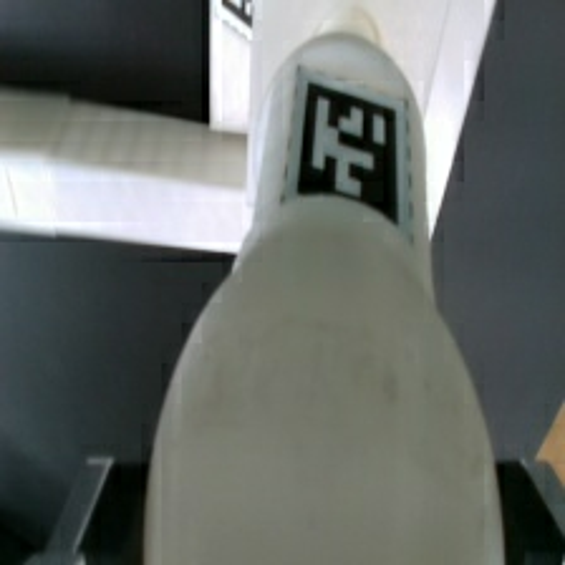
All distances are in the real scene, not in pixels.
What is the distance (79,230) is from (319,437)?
0.480 ft

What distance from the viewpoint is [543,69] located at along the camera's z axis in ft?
0.627

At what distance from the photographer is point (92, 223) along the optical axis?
171mm

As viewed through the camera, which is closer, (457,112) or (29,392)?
(457,112)

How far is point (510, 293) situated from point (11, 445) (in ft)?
1.080

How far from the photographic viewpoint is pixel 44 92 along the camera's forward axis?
0.597 ft

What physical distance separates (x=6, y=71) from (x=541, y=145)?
10.21 inches

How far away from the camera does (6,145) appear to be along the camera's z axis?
0.526 ft

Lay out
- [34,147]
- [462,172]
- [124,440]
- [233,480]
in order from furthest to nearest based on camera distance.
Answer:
[124,440], [462,172], [34,147], [233,480]

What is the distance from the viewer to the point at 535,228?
226 millimetres

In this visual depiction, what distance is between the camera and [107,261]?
0.718 ft

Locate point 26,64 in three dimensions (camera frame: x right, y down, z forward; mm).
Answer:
(-116, -54, 178)

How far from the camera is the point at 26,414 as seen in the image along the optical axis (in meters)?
0.260

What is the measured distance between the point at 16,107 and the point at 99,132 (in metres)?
0.037

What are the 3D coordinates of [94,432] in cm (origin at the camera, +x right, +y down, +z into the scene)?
(-12.9, 5.9, 26.9)

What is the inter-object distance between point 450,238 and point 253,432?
19.2cm

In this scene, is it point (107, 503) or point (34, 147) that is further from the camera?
point (34, 147)

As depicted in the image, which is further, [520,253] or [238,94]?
[520,253]

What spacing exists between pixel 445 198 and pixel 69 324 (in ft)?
0.712

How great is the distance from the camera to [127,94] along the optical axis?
7.31 inches

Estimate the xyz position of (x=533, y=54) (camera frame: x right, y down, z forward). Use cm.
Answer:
(11.6, -5.9, 18.8)

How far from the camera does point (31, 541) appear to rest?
312 mm

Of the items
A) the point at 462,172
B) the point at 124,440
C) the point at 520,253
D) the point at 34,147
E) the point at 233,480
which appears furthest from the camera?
the point at 124,440
